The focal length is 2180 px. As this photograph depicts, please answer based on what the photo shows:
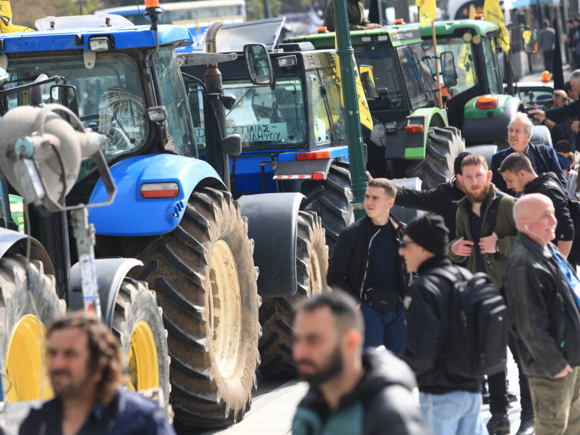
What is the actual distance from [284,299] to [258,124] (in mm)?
3128

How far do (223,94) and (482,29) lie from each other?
11.8 meters

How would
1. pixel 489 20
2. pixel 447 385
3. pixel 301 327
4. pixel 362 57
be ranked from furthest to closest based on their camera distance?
pixel 489 20, pixel 362 57, pixel 447 385, pixel 301 327

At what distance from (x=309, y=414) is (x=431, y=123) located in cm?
1901

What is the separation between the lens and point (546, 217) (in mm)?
10750

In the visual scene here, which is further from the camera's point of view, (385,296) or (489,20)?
(489,20)

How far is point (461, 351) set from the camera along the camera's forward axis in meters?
9.54

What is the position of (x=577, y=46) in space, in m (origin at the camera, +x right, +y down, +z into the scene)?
(7.24, -4.32, 54.92)

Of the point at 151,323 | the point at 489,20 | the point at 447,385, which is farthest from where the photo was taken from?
the point at 489,20

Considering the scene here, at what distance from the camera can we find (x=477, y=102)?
93.2 ft

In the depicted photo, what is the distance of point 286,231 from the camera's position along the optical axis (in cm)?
1625

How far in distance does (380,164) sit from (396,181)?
17.4ft

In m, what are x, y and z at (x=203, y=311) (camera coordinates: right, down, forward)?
(-0.53, 0.57, 13.26)

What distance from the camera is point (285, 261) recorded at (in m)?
16.2

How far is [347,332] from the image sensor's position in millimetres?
6401

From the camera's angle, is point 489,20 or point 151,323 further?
point 489,20

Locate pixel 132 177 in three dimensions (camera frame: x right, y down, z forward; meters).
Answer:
(-0.95, -0.24, 13.15)

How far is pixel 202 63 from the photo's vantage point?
55.7 ft

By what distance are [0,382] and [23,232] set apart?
9.47 ft

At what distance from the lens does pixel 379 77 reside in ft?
81.4

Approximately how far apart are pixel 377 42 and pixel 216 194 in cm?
1055

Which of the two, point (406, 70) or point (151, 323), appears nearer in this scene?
point (151, 323)

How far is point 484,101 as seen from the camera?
2822cm
